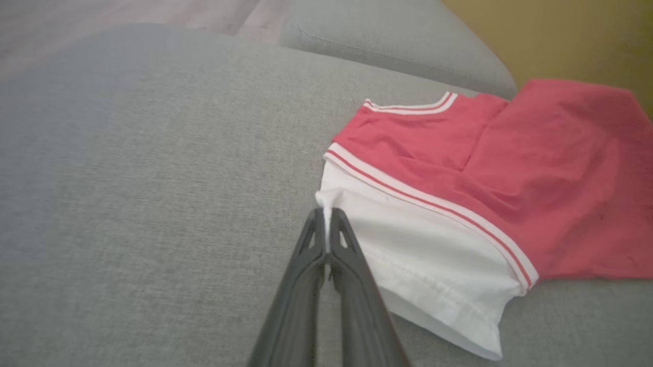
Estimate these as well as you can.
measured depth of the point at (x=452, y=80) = 20.4 in
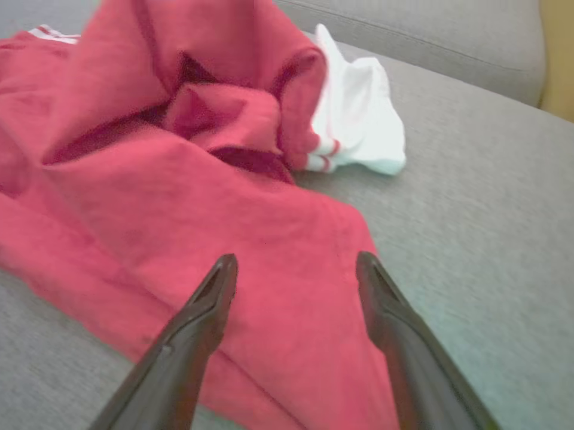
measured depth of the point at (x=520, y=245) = 6.1 in
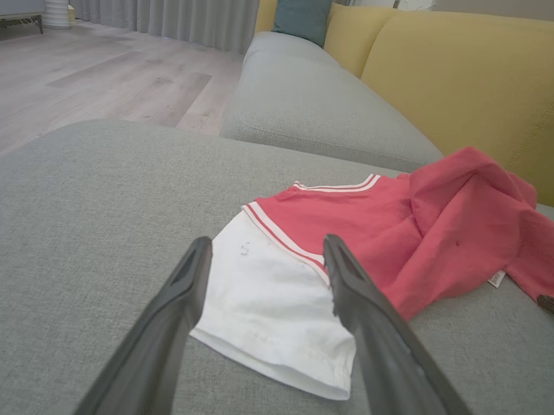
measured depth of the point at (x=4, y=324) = 6.0 in
